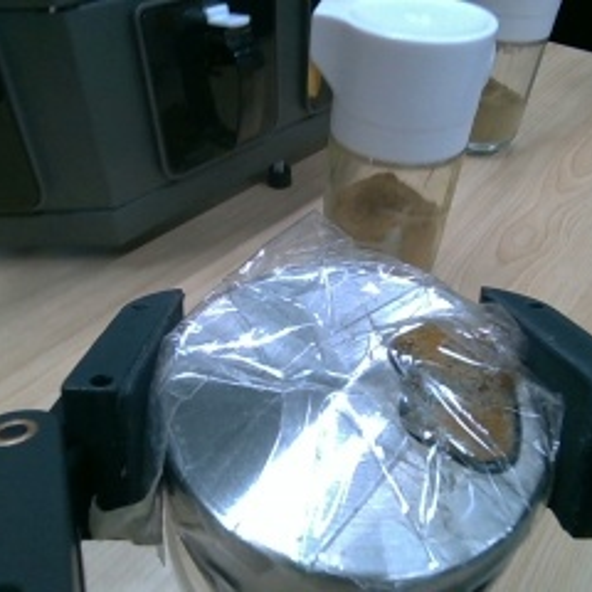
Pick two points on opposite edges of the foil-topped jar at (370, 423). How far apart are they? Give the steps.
True span ≈ 5.8 cm
Opposite edges: (164, 423), (556, 423)
Span in the image = 556 - 164 = 392 px
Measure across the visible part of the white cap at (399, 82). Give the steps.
True span ≈ 6.2 cm
Opposite edges: (329, 82), (484, 82)
Span in the image = 484 - 329 = 155 px
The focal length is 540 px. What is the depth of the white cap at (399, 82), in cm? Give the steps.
Depth = focal length × true span / span in the image = 540 × 6.2 / 155 = 21.6 cm
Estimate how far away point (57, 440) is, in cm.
6.6
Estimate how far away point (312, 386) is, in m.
0.079
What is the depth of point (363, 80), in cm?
21.0
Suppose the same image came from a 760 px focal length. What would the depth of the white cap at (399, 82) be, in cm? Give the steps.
Depth = focal length × true span / span in the image = 760 × 6.2 / 155 = 30.4 cm
